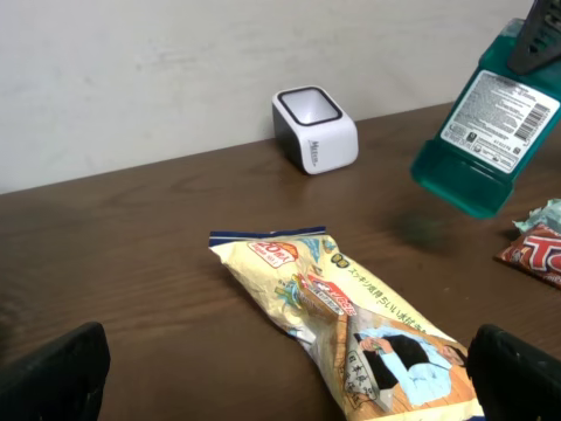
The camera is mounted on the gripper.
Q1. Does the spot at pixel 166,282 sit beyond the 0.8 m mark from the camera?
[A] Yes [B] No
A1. B

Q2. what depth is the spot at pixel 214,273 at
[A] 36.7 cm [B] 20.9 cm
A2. A

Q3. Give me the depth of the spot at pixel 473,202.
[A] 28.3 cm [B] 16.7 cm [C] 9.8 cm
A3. A

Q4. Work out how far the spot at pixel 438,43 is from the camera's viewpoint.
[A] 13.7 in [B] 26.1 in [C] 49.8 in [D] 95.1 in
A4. B

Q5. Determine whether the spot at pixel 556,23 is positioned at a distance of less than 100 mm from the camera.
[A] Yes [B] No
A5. B

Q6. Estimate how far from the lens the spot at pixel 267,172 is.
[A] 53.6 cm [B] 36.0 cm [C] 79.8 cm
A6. A

